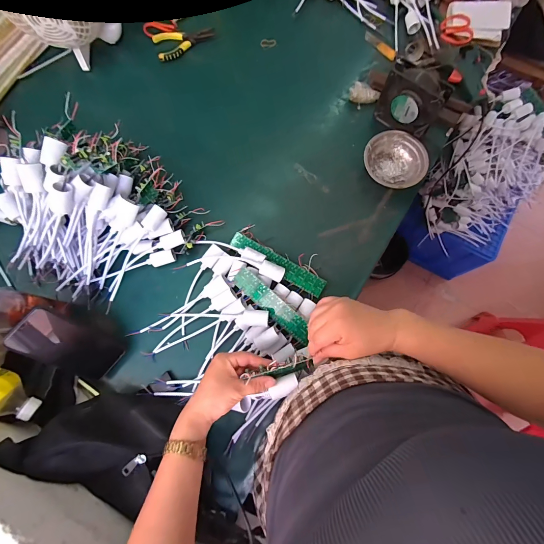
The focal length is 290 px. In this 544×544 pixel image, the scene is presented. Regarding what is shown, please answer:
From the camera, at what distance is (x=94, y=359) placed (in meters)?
0.53

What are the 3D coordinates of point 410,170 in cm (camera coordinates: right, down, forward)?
(29.5, -21.5, 61.8)

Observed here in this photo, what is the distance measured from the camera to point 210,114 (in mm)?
745

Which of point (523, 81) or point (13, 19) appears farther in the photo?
point (523, 81)

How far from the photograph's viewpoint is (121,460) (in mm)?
423

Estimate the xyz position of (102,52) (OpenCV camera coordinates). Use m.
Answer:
(-0.420, -0.542, 0.719)

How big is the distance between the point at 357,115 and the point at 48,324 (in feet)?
2.43

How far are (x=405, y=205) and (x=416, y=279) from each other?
2.679 ft

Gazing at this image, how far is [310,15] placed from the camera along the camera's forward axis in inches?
29.34

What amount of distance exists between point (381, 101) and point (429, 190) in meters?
0.48

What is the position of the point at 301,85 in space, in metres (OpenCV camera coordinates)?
(0.076, -0.485, 0.757)

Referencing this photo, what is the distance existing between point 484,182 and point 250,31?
32.53 inches

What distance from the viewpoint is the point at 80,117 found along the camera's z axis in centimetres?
69.3

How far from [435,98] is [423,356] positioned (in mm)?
481

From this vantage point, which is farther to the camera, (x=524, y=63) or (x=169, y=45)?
(x=524, y=63)

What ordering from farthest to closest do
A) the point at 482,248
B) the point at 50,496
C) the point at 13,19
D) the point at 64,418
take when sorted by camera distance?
1. the point at 482,248
2. the point at 13,19
3. the point at 64,418
4. the point at 50,496

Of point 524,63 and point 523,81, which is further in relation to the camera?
point 523,81

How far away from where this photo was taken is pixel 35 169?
0.46 metres

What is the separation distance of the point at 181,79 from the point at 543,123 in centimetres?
101.2

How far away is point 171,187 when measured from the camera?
59.7 cm

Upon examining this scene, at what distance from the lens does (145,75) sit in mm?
735

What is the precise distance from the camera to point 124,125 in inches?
28.06

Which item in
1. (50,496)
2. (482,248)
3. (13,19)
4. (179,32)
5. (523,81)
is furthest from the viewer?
(523,81)
